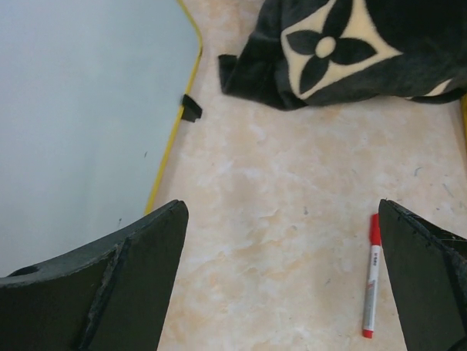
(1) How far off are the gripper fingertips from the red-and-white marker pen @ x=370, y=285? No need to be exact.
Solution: 0.27 meters
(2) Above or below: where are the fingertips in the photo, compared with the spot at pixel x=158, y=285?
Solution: above
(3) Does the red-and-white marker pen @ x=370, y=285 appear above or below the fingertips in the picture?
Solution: below
